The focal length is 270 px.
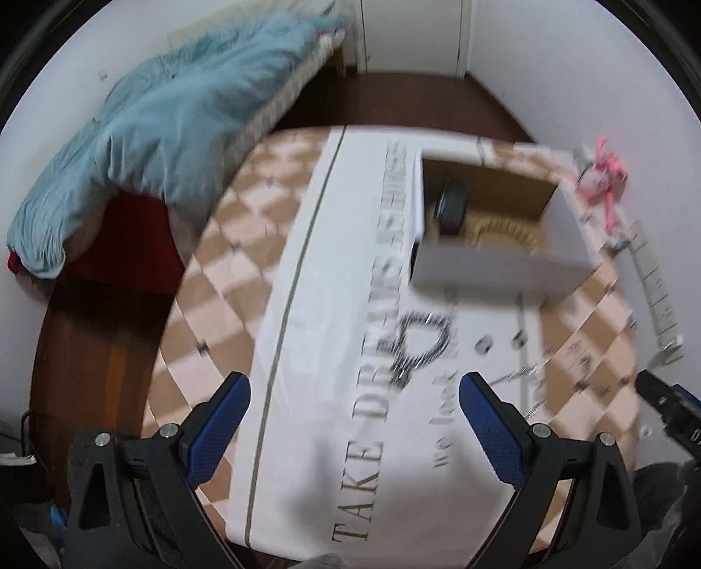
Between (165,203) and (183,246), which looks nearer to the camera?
(165,203)

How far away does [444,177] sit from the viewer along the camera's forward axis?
259 mm

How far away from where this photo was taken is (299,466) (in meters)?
0.18

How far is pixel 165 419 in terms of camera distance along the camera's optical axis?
0.20 meters

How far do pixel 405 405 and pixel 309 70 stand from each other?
109.6 centimetres

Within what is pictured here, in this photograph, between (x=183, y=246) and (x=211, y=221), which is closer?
(x=211, y=221)

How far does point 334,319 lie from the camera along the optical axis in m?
0.24

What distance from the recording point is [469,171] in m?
0.24

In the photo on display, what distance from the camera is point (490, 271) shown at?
206 millimetres

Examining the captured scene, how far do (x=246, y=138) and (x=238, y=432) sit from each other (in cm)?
52.1

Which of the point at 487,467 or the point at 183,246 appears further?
the point at 183,246

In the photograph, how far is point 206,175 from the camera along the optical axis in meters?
0.33

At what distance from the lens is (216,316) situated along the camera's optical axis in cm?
25.2

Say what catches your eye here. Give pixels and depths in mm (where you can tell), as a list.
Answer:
- white lettered runner (351, 307): 246 mm
- thick silver chain (416, 350)
- blue quilt (167, 118): 267 mm
- wooden bead bracelet (508, 230)
- black wristband (451, 208): 229 mm
- open cardboard box (495, 267): 201 mm

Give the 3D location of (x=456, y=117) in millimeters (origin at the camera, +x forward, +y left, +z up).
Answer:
(1228, -616, 1057)

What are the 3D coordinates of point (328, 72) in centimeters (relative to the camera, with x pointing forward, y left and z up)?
(170.9, 19.7, 193.2)

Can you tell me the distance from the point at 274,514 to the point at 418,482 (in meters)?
0.12

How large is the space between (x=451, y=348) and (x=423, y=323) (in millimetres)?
34
